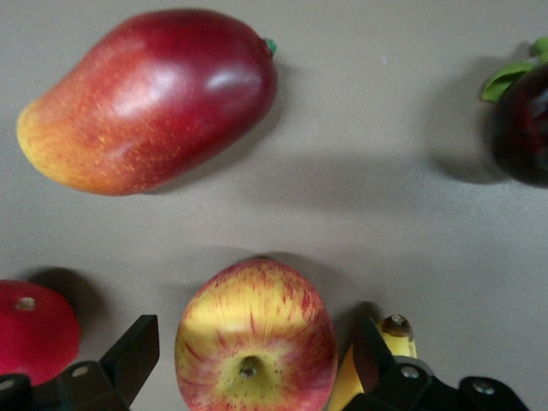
<question>Distance and direction, both horizontal and vertical, from the gripper's aim to the plain red round fruit at pixel (38, 323) (cm)? Digits only. Use signs: + is right and up.</question>
<answer>(-10.3, 0.9)</answer>
<question>What's the left-right separation from the fingertips to the banana at pixel (395, 329) (cm)? Digits only. Use signs: + is right.</question>
<answer>7.0</answer>
<question>How far is the apple at pixel (255, 346) from the end effector fingertips (cm)? Digits only.</question>
<answer>3.7</answer>
